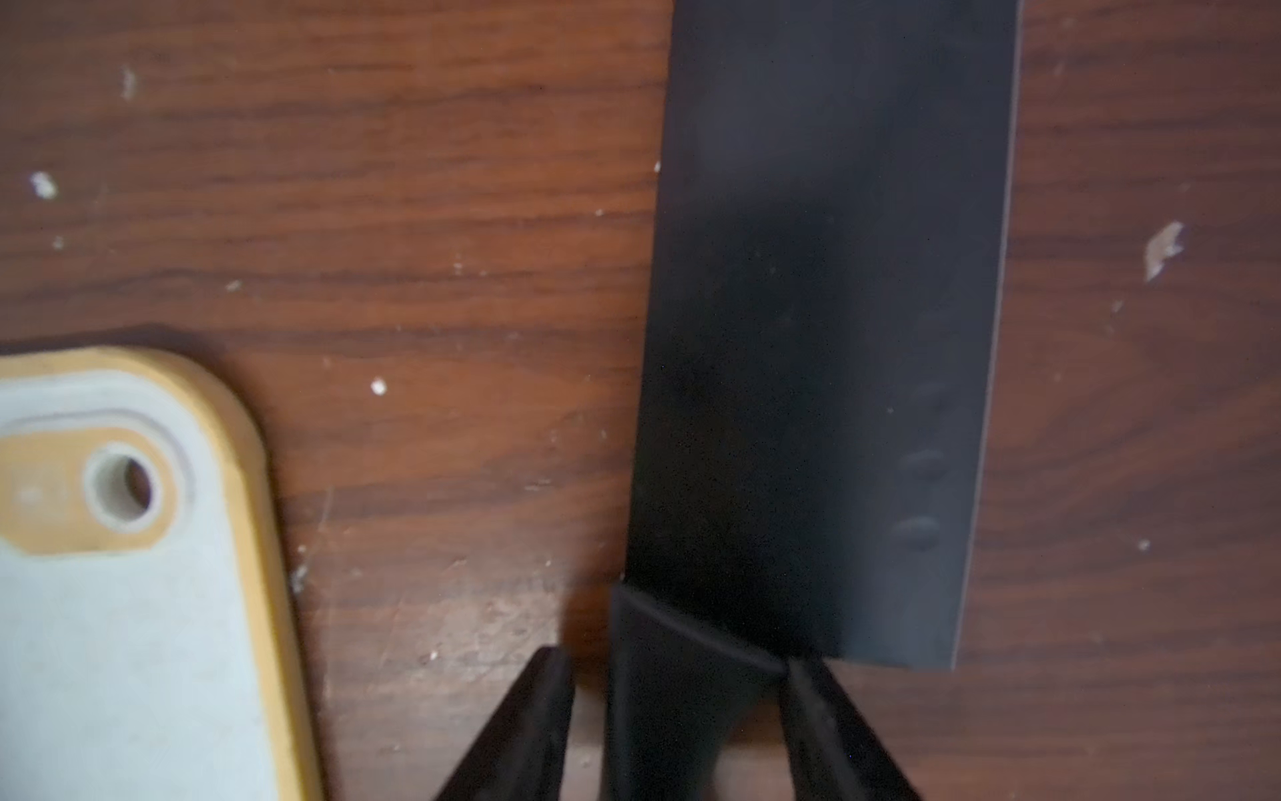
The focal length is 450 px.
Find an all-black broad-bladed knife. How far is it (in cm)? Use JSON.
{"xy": [818, 348], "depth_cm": 9.1}
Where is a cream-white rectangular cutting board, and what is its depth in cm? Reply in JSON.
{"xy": [125, 625], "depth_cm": 9.8}
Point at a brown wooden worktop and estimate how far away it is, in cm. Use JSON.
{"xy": [415, 208], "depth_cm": 9.3}
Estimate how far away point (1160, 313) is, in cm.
9.0
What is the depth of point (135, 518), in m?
0.095
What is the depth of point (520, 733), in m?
0.071
